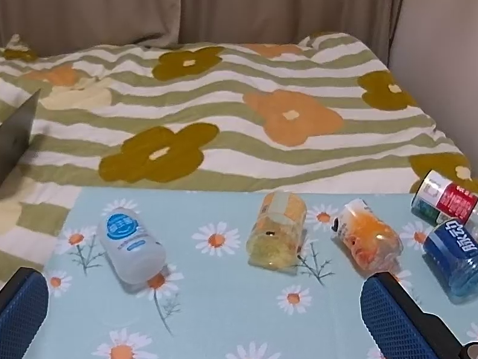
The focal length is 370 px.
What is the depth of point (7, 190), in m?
0.848
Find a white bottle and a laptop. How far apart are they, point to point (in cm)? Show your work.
White bottle: at (136, 255), depth: about 39.2 cm
Laptop: at (5, 148), depth: about 82.4 cm
Gap across the image: about 44.2 cm
Depth gap = 82.4 - 39.2 = 43.2 cm
Straight-line distance = sqrt(gap across the image^2 + depth gap^2) = sqrt(44.2^2 + 43.2^2) = 61.8 cm
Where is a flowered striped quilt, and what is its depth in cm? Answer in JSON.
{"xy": [314, 113], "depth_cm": 106.7}
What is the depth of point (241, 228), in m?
0.490
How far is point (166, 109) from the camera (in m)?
1.114
